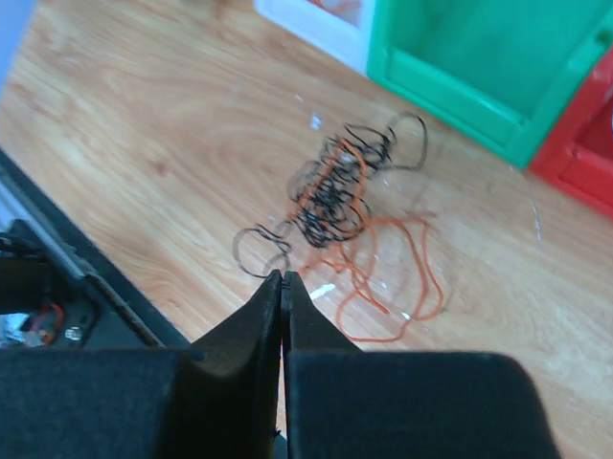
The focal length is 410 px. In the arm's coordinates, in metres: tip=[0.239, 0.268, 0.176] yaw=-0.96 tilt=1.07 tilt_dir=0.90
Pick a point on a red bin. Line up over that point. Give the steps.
Red bin: pixel (608, 182)
Going straight down, the gripper lands at: (399, 283)
Error right in the picture ≈ 0.119 m
Error up in the picture ≈ 0.050 m
Picture right, in the arm's axes = (cos(yaw), sin(yaw)) = (cos(-0.96), sin(-0.96)) = (0.574, -0.819)
Picture up, in the arm's axes = (-sin(yaw), cos(yaw)) = (0.819, 0.574)
Move = error right * picture right + error up * picture up = 0.119 * (0.574, -0.819) + 0.050 * (0.819, 0.574) = (0.109, -0.069) m
Target = tip + move = (0.239, 0.268) + (0.109, -0.069) = (0.348, 0.199) m
Distance to move = sqrt(0.109^2 + (-0.069)^2) = 0.129 m
Already lined up (within 0.02 m)? 0.129 >= 0.02, so no
